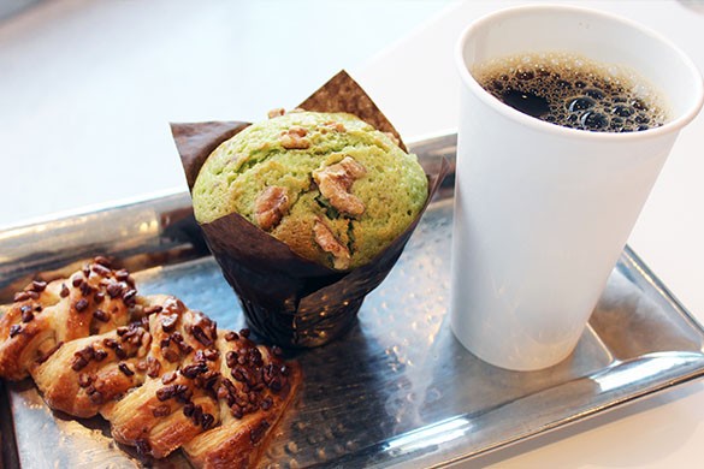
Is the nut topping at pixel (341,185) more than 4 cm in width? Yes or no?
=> No.
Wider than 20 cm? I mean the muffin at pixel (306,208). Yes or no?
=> No.
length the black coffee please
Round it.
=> Approx. 7 cm.
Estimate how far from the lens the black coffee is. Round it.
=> Approx. 43 cm.
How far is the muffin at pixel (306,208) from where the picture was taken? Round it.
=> Approx. 42 cm.
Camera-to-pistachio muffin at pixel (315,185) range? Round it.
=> Approx. 42 cm.
